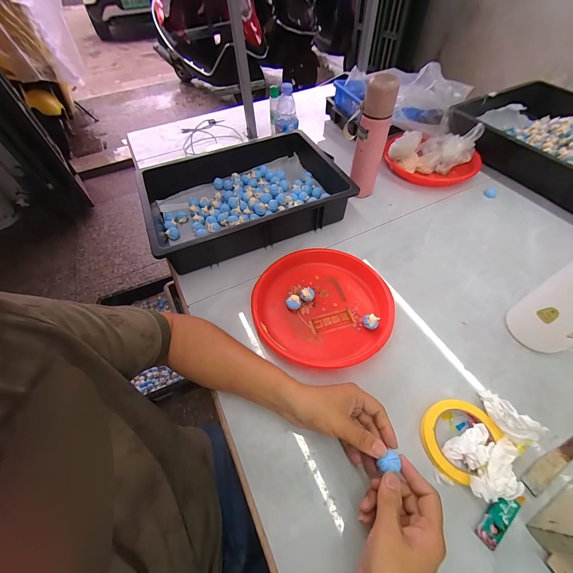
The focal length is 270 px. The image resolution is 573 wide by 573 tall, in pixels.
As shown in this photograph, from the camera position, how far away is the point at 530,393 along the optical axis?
0.419 m

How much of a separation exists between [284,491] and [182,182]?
69.3 cm

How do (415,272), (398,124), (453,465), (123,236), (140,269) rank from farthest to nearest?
(123,236) → (140,269) → (398,124) → (415,272) → (453,465)

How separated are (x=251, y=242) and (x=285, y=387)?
33.5cm

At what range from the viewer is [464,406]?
1.298 ft

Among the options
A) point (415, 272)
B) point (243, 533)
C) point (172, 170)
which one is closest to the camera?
point (243, 533)

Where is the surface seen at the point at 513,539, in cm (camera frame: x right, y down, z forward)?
(27.7, 30.9, 32.4)

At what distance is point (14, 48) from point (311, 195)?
2.286 meters

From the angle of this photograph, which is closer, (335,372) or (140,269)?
(335,372)

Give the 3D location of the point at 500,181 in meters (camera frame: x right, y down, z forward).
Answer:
(0.587, -0.289, 0.730)

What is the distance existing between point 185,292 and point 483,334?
1.866 feet

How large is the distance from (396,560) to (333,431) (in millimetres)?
121

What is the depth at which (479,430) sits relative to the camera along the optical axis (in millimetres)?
372

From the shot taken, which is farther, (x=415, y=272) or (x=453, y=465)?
(x=415, y=272)

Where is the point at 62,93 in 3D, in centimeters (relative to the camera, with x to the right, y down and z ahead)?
(-167.0, -143.7, 197.8)

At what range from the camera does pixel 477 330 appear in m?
0.479

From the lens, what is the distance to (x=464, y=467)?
1.182 feet

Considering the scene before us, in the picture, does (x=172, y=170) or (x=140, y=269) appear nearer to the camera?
(x=172, y=170)

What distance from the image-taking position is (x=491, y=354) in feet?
1.492

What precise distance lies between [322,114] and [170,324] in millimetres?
915

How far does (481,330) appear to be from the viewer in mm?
480

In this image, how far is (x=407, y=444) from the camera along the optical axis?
1.260ft

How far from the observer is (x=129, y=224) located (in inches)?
68.10
